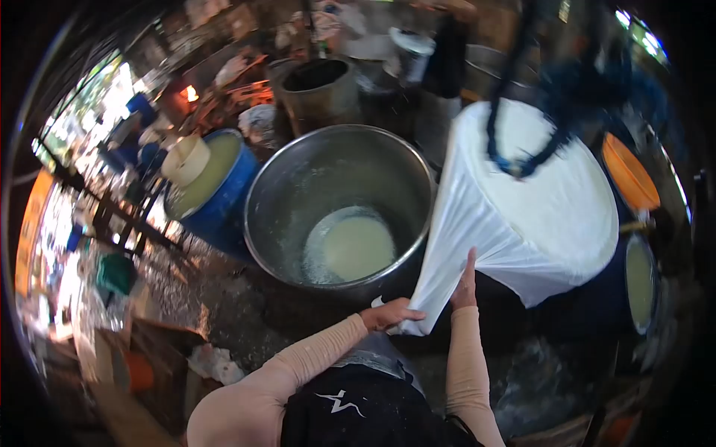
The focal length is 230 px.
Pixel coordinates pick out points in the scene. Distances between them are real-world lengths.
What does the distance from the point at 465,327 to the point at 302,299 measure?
114.7 centimetres

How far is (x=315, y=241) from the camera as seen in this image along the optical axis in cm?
161.0

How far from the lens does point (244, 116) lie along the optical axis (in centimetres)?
176.0

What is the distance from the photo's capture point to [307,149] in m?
1.155

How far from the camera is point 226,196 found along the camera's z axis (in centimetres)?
89.2

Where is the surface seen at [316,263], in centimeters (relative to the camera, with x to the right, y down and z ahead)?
(-29.6, 24.3, 157.9)

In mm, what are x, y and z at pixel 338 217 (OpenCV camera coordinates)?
(-150, -83, 1672)

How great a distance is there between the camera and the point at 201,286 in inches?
63.35

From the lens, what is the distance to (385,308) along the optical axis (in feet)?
1.642

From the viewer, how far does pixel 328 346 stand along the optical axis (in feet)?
1.384

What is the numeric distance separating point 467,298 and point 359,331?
10.42 inches

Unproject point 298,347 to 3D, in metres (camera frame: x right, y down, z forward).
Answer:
(-0.119, 0.235, 0.400)

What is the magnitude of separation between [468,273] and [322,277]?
113.1 centimetres

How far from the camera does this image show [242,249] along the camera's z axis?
4.160ft

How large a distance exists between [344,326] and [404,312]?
137 millimetres

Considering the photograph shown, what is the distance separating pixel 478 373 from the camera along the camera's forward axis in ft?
1.118
